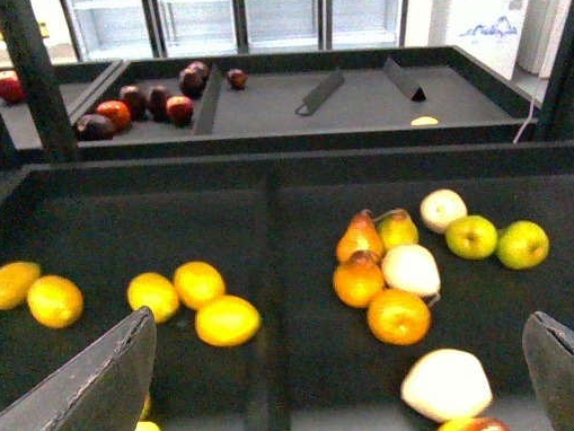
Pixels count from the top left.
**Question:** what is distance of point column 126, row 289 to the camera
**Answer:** 71.5 cm

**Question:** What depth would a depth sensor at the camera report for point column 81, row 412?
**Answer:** 7.2 cm

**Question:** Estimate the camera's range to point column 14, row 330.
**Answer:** 65.0 cm

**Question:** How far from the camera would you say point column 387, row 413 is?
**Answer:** 51.0 cm

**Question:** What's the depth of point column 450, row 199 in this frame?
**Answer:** 79.2 cm

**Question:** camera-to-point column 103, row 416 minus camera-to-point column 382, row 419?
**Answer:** -42.7 cm

